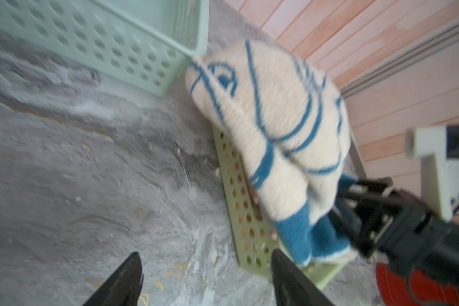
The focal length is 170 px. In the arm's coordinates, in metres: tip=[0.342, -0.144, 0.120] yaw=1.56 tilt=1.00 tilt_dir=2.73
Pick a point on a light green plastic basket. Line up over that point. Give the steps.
Light green plastic basket: at (139, 40)
Where the gripper would land: (151, 253)
Offset right in the image ≈ -0.052 m
Offset up in the image ≈ 0.159 m
Image right, in the arm's axes = (cos(yaw), sin(yaw)) = (cos(1.56), sin(1.56)) = (0.011, 1.000)
Image up, in the arm's axes = (-sin(yaw), cos(yaw)) = (-1.000, 0.011)
Move = offset right × image right + offset up × image up = -0.052 × (0.011, 1.000) + 0.159 × (-1.000, 0.011) = (-0.160, -0.050) m
Goal = tip + move = (0.342, -0.144) + (-0.160, -0.050) = (0.182, -0.194) m
Distance to move = √((-0.160)² + (-0.050)²) = 0.168 m
Lined up before the move (within 0.02 m)? 0.168 ≥ 0.02, so no
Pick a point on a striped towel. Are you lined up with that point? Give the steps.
Striped towel: at (269, 99)
Where the gripper would land: (151, 253)
Offset right in the image ≈ 0.058 m
Offset up in the image ≈ 0.117 m
Image right, in the arm's axes = (cos(yaw), sin(yaw)) = (cos(1.56), sin(1.56)) = (0.011, 1.000)
Image up, in the arm's axes = (-sin(yaw), cos(yaw)) = (-1.000, 0.011)
Move = offset right × image right + offset up × image up = 0.058 × (0.011, 1.000) + 0.117 × (-1.000, 0.011) = (-0.116, 0.059) m
Goal = tip + move = (0.342, -0.144) + (-0.116, 0.059) = (0.226, -0.085) m
Distance to move = √((-0.116)² + 0.059²) = 0.130 m
Lined up (within 0.02 m)? 0.130 ≥ 0.02, so no
